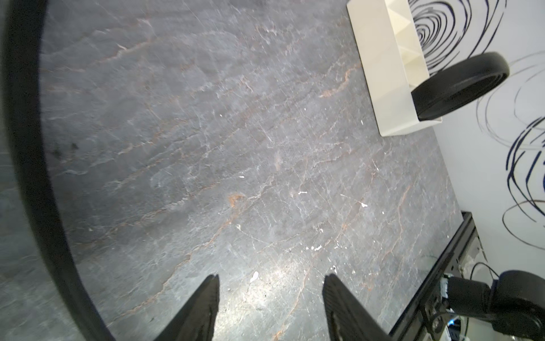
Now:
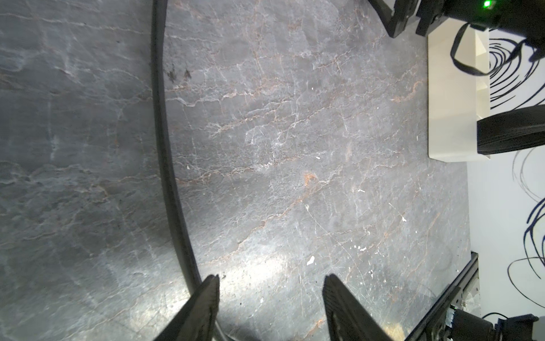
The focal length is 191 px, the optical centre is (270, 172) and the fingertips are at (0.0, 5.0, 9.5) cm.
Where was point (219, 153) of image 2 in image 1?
[123, 206]
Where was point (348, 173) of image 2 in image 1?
[282, 180]
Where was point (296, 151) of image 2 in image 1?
[214, 178]
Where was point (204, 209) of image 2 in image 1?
[116, 263]
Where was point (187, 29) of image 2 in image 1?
[66, 107]
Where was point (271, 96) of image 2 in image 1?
[174, 137]
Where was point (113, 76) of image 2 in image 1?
out of view
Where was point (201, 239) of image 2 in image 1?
[118, 291]
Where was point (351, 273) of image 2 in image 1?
[308, 275]
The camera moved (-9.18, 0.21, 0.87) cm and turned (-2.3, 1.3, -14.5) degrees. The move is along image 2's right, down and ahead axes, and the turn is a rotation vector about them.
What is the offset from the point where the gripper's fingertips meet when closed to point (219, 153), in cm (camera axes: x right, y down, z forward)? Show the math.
Same point in image 1: (123, 206)
Lens distortion: small
Without the rotation = (123, 206) rotated by (2.3, -1.3, 14.5) degrees = (113, 160)
Parallax in x = 113 - 219 = -106 px
Pixels from centre = 113 - 270 = -157 px
Depth = (focal length * move right - pixels from centre * move ahead) / parallax = (191 * (-9.18) - (-157) * 0.87) / (-106) = (-1753.38 - (-136.59)) / (-106) = -1616.79 / (-106) = 15.3 cm
Right of the camera = (x - centre x) * depth / focal length = (219 - 270) * 15.3 / 191 = -4.1 cm
Down from the camera = (y - centre y) * depth / focal length = (153 - 172) * 15.3 / 191 = -1.5 cm
From the fingertips = (right, down, depth) - fingertips = (-4.1, -1.5, 15.3) - (0.0, 5.0, 9.5) = (-4.1, -6.5, 5.8) cm
Would closing now pinch that exact spot? no
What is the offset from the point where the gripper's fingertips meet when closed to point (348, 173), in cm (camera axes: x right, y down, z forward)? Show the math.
Same point in image 1: (282, 180)
Lens distortion: small
Without the rotation = (282, 180) rotated by (2.3, -1.3, 14.5) degrees = (276, 175)
Parallax in x = 276 - 348 = -72 px
Pixels from centre = 276 - 270 = 6 px
Depth = (focal length * move right - pixels from centre * move ahead) / parallax = (191 * (-9.18) - 6 * 0.87) / (-72) = (-1753.38 - 5.22) / (-72) = -1758.6 / (-72) = 24.4 cm
Right of the camera = (x - centre x) * depth / focal length = (348 - 270) * 24.4 / 191 = 10.0 cm
Down from the camera = (y - centre y) * depth / focal length = (173 - 172) * 24.4 / 191 = 0.1 cm
From the fingertips = (right, down, depth) - fingertips = (10.0, 0.1, 24.4) - (0.0, 5.0, 9.5) = (10.0, -4.9, 14.9) cm
Would closing now pinch that exact spot? no
